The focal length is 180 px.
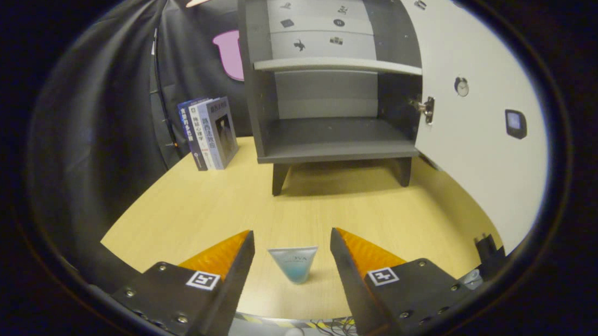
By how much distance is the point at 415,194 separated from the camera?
38.5cm

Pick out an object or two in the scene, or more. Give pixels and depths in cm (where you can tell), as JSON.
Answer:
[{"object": "dark bottom board", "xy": [337, 139], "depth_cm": 41.3}, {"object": "metal hinge", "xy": [425, 108], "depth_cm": 26.5}, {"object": "small pale tube", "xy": [293, 263]}, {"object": "cabinet", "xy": [261, 71]}, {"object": "bench", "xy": [201, 207], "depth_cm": 40.8}]

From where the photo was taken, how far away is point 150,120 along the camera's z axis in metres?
0.598

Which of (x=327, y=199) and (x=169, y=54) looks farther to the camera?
(x=169, y=54)

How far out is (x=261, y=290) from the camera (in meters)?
0.219

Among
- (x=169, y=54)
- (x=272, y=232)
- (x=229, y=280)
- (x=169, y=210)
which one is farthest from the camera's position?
(x=169, y=54)

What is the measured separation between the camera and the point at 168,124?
67.3cm

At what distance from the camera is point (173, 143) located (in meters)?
0.735

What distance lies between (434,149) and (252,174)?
48.4cm

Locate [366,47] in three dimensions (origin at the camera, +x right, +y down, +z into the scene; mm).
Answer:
(227, -454, 423)

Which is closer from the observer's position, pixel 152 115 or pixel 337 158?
pixel 337 158

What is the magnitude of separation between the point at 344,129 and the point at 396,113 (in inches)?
6.55

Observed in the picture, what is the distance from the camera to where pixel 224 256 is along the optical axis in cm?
9.4

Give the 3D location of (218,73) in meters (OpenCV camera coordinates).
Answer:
(-0.334, -0.455, 0.589)

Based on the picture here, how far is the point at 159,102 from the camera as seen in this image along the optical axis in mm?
594

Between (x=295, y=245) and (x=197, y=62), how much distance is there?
85.3cm

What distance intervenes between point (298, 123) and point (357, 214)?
13.64 inches

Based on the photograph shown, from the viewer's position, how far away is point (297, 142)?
408 millimetres
